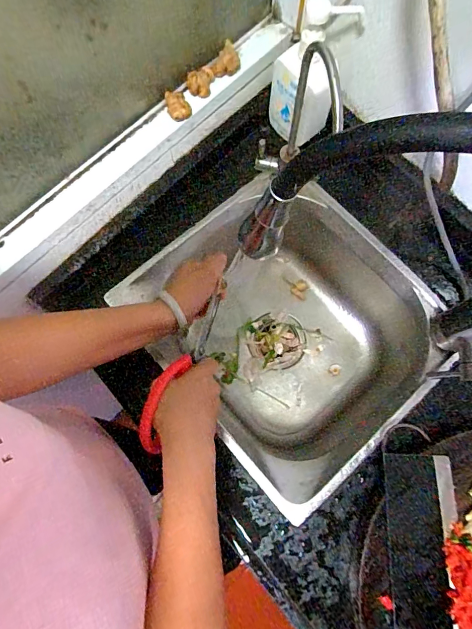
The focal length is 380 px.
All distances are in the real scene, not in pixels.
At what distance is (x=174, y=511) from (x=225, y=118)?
53.2 cm

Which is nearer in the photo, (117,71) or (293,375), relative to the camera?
(117,71)

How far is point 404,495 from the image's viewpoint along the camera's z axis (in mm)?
462

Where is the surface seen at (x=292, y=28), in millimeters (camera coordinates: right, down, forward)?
(83, -422, 562)

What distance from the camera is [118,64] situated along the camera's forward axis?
0.43 metres

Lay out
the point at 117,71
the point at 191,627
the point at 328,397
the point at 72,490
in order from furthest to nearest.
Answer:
1. the point at 328,397
2. the point at 117,71
3. the point at 191,627
4. the point at 72,490

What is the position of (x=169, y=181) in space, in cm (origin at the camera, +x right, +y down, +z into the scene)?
(-9.9, -19.8, 56.6)

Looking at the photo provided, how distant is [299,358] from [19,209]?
0.50 metres

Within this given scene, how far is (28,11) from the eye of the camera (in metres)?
0.33

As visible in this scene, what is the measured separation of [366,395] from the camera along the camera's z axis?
66.8 centimetres

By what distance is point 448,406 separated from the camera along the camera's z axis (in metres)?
0.50

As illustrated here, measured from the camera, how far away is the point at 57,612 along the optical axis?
0.20m

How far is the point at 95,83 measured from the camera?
0.42 metres

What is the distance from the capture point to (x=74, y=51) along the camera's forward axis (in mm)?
384

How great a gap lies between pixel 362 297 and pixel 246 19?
477 millimetres

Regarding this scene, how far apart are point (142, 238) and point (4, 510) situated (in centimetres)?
41.6

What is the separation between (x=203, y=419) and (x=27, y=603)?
21.7cm

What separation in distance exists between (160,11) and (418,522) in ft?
2.16

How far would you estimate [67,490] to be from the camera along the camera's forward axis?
248mm

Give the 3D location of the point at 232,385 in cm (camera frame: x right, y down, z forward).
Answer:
(-0.6, 13.0, 69.3)

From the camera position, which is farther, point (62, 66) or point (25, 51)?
point (62, 66)

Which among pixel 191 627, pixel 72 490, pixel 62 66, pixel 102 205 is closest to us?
pixel 72 490

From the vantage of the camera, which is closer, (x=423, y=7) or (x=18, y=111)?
(x=18, y=111)
